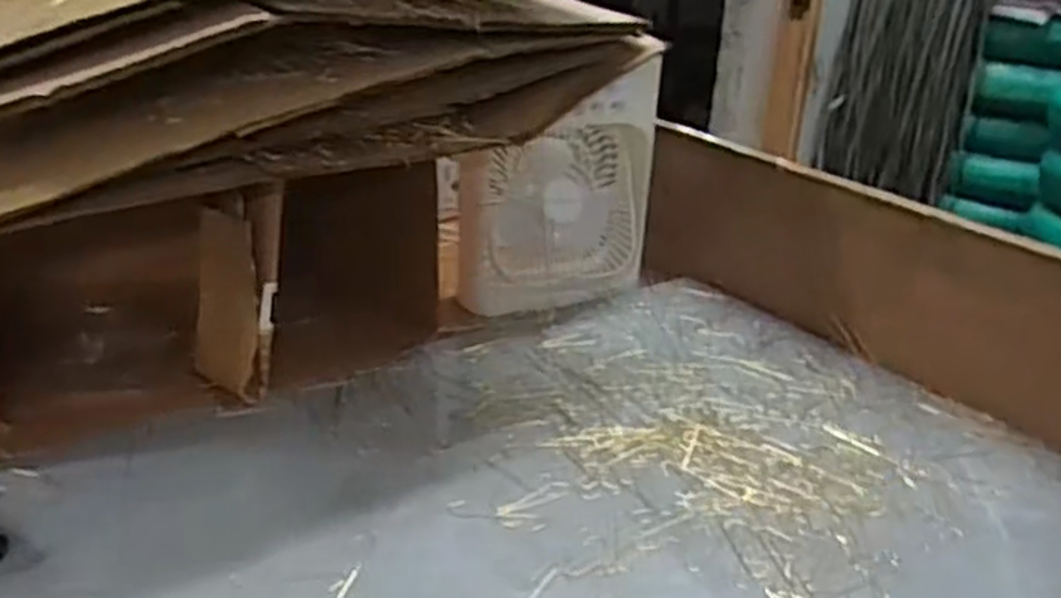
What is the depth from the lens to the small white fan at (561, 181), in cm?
89.5
